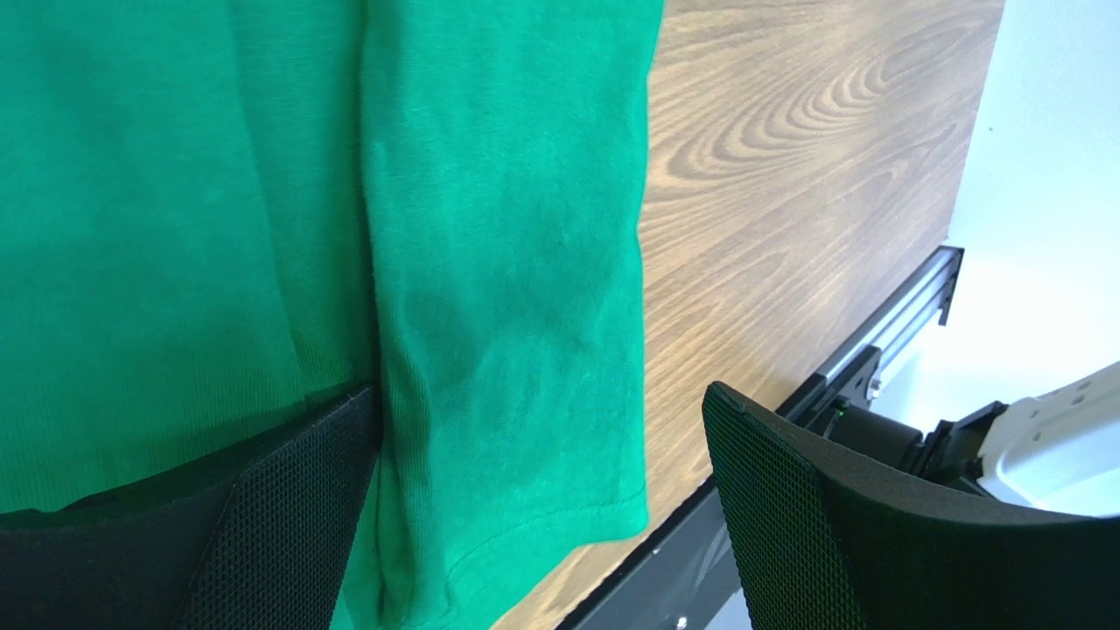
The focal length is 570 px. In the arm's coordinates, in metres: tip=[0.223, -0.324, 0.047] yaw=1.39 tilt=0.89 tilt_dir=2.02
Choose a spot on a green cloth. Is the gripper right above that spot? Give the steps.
Green cloth: at (242, 136)
Spot straight below the gripper: (487, 366)
Error right in the image: about -0.050 m
Error up in the image: about 0.066 m
Image right, in the arm's axes = (cos(yaw), sin(yaw)) = (cos(1.39), sin(1.39)) = (0.180, 0.984)
Image up, in the arm's axes = (-sin(yaw), cos(yaw)) = (-0.984, 0.180)
Move = error right * image right + error up * image up = -0.050 * (0.180, 0.984) + 0.066 * (-0.984, 0.180) = (-0.074, -0.037) m
New position = tip + move = (0.223, -0.324) + (-0.074, -0.037) = (0.149, -0.361) m
Distance to move = sqrt((-0.074)^2 + (-0.037)^2) = 0.083 m
Lined up (within 0.02 m)? 0.083 >= 0.02, so no
